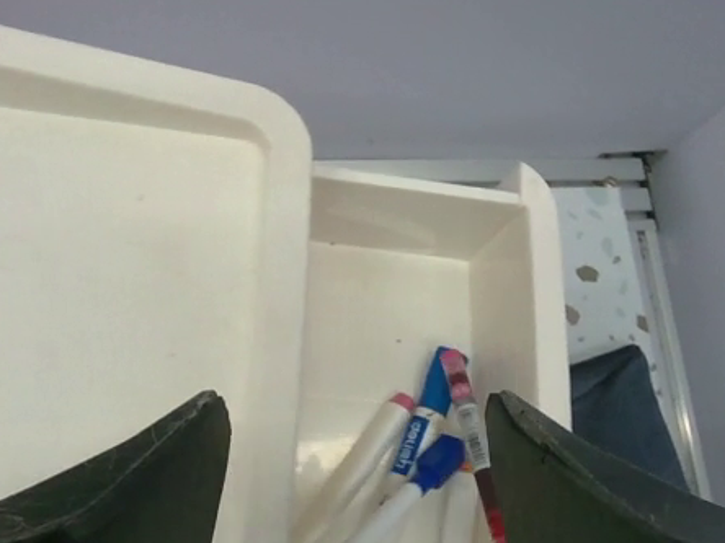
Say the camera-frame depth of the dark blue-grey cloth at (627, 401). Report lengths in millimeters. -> 470 millimeters
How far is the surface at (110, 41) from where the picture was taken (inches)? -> 14.9 inches
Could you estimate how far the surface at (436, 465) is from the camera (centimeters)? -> 27.8 centimeters
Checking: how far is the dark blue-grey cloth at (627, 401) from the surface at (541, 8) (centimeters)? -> 27.9 centimeters
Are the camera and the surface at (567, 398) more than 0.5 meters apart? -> no
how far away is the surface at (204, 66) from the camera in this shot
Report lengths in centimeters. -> 40.8 centimeters
